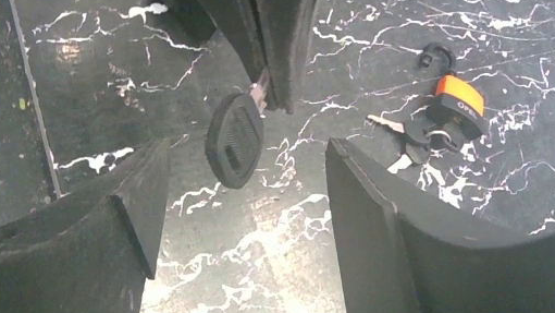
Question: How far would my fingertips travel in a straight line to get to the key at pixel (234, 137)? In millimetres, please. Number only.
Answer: 4

